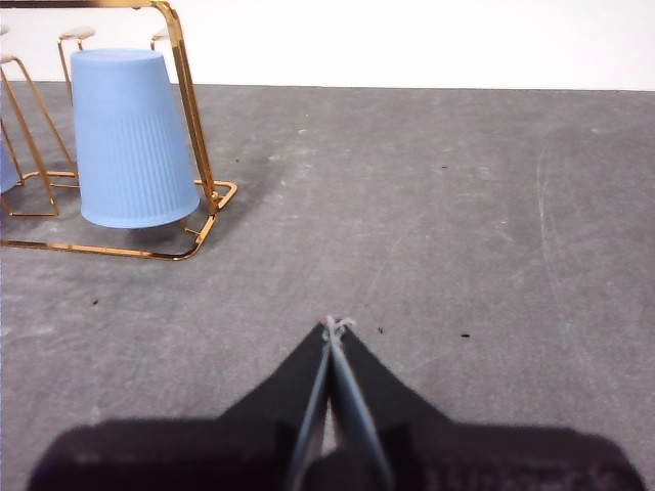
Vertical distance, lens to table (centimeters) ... 21
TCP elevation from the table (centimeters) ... 11
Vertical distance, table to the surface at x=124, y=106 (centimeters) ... 12
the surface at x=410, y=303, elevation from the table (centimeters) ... 0
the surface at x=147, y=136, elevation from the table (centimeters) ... 10
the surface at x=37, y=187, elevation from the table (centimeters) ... 0
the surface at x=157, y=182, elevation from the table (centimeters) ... 7
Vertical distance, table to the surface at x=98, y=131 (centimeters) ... 10
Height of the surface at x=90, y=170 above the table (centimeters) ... 8
